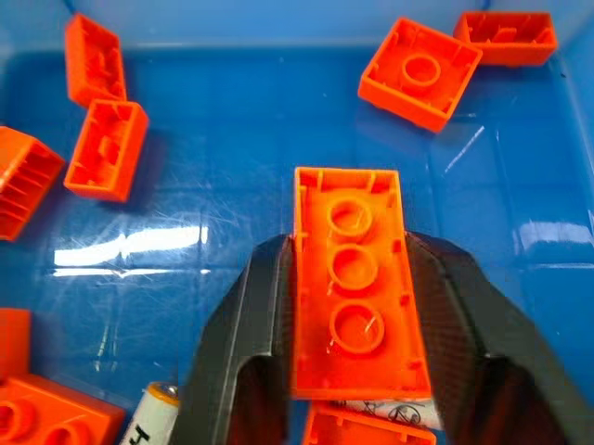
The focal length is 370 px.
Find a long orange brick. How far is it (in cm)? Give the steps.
Position in the image: (357, 292)
Opposite edges: (361, 170), (361, 399)
Size in the image = 399 − 170 = 229 px
True size ≈ 6.8 cm
Depth = focal length × true size / size in the image = 370 × 6.8 / 229 = 11.0 cm
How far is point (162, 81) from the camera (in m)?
0.149
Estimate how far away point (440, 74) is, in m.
0.139
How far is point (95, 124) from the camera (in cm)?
12.6
